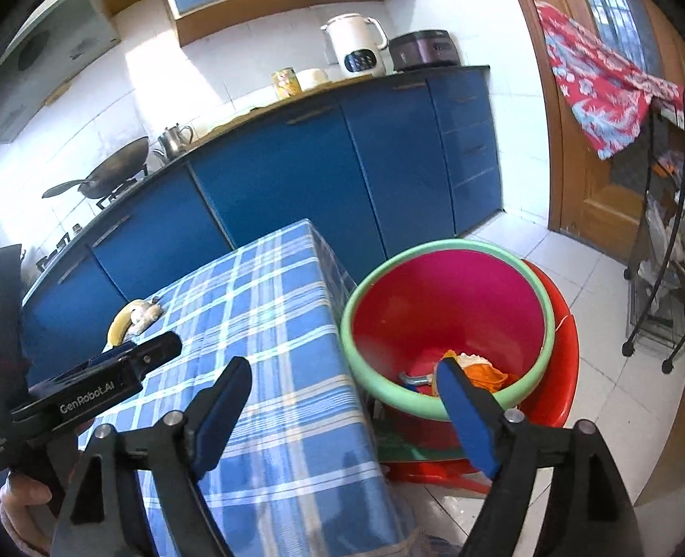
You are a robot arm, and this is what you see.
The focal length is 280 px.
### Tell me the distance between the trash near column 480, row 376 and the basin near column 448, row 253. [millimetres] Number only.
193

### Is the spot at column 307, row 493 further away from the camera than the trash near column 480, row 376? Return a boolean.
False

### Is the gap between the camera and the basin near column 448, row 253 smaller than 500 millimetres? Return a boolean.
True

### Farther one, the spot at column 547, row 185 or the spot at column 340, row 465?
spot at column 547, row 185

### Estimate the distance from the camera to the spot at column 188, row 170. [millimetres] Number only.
615

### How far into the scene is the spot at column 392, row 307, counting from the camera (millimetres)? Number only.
392

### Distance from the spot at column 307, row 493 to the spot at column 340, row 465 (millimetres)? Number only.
35

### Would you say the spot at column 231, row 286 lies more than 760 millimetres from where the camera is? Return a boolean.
False

